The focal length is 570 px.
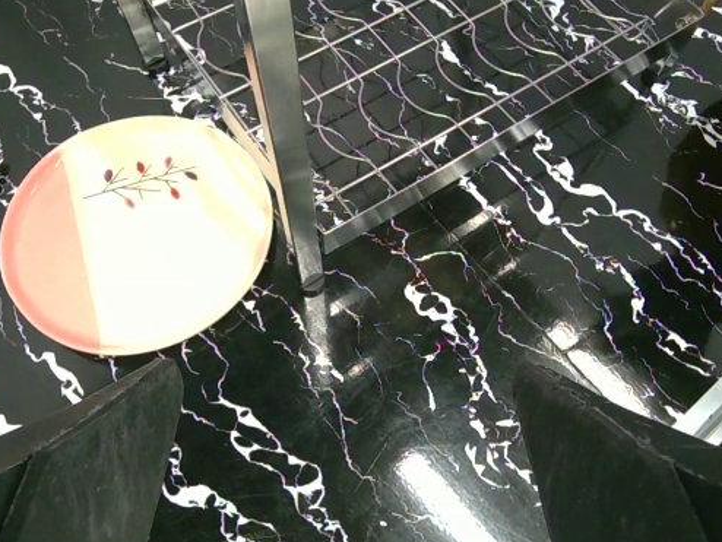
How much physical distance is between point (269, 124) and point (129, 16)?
11.44 inches

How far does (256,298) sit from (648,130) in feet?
1.222

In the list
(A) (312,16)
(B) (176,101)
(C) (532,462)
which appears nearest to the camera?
(C) (532,462)

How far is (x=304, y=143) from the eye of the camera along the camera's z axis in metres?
0.290

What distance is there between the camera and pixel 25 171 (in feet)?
1.568

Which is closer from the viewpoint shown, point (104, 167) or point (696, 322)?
point (696, 322)

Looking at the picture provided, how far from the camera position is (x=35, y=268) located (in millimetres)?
430

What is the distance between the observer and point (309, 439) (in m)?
0.392

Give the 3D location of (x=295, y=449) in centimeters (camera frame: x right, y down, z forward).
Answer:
(-4.5, 12.4, 38.8)

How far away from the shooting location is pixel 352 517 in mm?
371

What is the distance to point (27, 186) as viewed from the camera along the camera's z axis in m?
0.456

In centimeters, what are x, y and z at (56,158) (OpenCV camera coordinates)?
(-25.0, -9.2, 46.9)

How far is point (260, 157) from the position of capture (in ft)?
1.317

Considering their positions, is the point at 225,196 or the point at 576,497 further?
the point at 225,196

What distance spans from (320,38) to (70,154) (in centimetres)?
24.7

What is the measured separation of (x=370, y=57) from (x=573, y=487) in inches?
19.35

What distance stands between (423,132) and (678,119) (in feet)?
0.762

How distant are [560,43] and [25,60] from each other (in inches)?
19.61

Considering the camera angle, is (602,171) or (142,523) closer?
(142,523)

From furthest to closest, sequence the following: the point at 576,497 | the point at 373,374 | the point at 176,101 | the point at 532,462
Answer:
1. the point at 176,101
2. the point at 373,374
3. the point at 532,462
4. the point at 576,497

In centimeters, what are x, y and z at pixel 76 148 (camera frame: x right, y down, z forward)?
(-23.6, -10.1, 47.5)

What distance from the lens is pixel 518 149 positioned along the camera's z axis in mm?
499

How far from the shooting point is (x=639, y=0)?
22.50 inches
